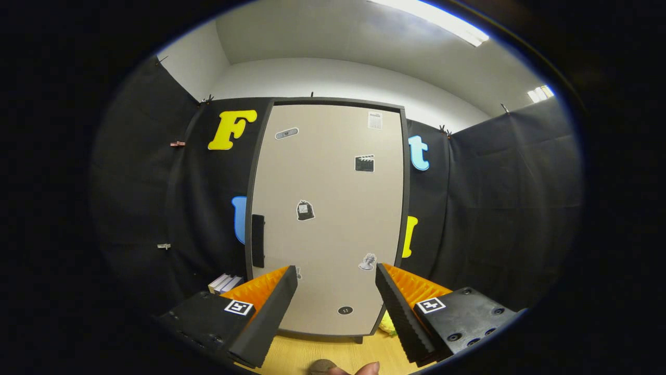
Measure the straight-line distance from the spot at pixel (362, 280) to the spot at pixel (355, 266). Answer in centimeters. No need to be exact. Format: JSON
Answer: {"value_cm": 5}
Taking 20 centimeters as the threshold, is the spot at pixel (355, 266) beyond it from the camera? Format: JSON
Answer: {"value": true}
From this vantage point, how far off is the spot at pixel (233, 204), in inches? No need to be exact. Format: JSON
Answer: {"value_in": 30}
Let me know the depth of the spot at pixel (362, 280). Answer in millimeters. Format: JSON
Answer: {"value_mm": 376}
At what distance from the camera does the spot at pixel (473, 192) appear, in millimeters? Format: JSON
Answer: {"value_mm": 806}
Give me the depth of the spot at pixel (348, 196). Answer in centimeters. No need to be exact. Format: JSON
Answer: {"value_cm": 39}
